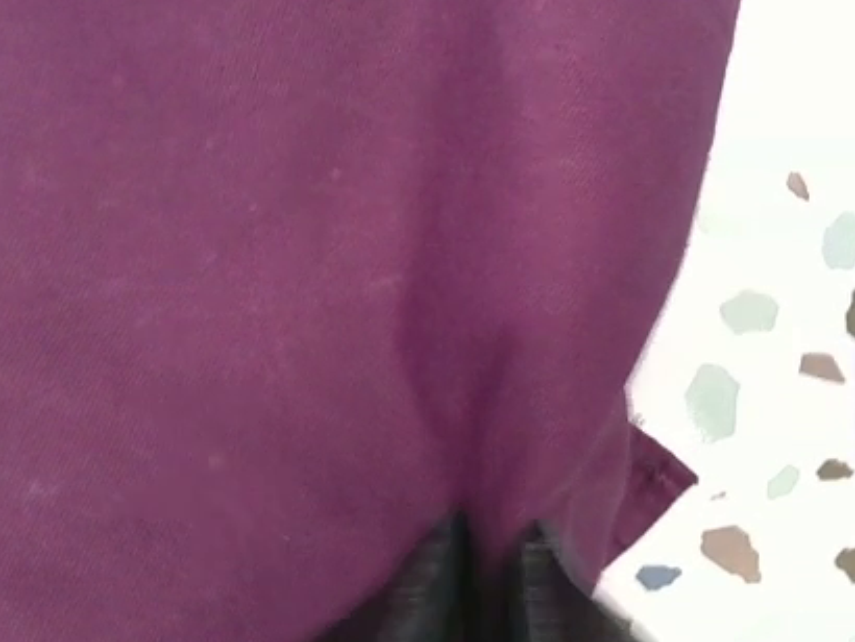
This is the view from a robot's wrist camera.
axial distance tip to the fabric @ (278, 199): 0.080 m.
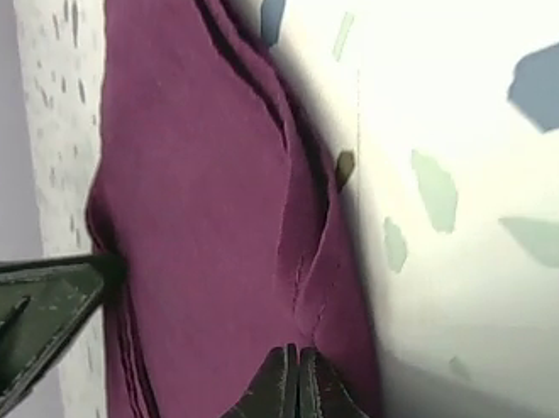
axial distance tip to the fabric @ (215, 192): 0.060 m.
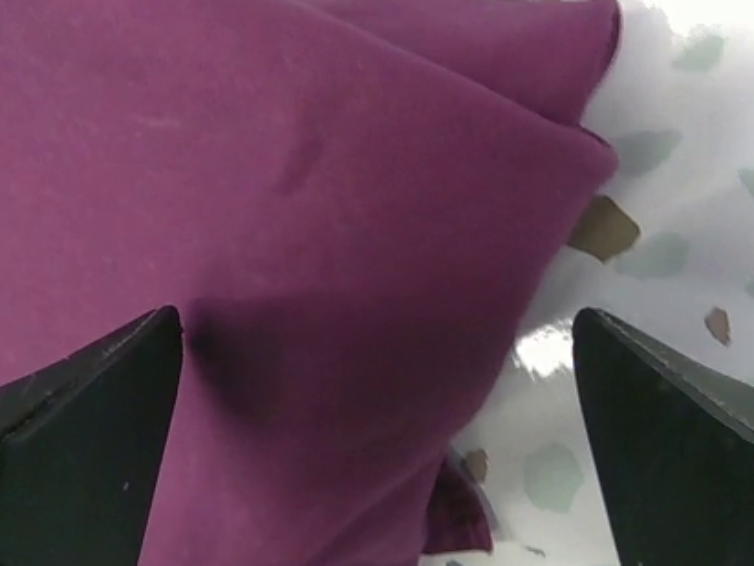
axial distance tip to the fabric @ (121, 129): 0.033 m.
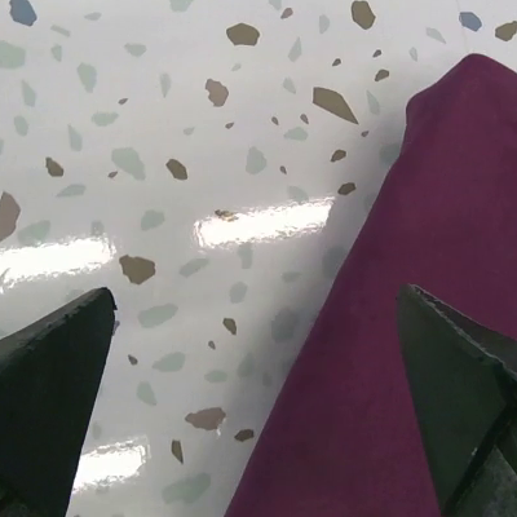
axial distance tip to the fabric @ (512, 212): 0.078 m.
